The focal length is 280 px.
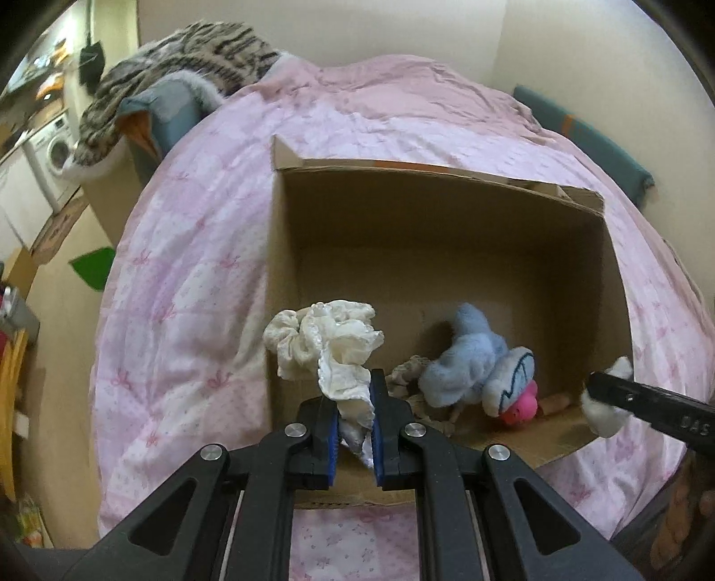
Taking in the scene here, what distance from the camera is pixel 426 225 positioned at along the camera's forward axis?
0.212 metres

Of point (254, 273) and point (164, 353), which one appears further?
point (254, 273)

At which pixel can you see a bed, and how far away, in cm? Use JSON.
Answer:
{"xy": [188, 268], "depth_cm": 26.3}

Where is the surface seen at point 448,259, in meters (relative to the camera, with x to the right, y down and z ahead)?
(0.091, -0.043, 0.254)

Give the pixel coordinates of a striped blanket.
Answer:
[188, 58]

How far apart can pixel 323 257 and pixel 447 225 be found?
112 millimetres

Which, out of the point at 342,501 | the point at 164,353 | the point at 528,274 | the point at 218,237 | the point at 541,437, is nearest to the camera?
the point at 342,501

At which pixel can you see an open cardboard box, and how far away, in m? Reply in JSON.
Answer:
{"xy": [447, 215], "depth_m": 0.196}

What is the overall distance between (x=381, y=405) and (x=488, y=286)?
0.210 meters

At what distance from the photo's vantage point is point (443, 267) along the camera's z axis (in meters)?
0.252

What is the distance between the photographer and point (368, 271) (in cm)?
24.5

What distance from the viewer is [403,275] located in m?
0.246

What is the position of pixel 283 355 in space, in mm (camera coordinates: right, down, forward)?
(-26, 19, 97)

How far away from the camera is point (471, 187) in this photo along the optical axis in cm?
16.1

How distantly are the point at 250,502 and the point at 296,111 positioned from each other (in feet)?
2.549

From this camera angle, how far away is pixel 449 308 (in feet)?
0.793

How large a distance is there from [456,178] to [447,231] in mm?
70

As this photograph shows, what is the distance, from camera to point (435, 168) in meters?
0.317

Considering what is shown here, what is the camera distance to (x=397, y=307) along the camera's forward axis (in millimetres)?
238

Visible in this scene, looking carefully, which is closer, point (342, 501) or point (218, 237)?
point (342, 501)

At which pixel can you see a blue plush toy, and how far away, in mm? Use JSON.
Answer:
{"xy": [474, 367], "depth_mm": 166}
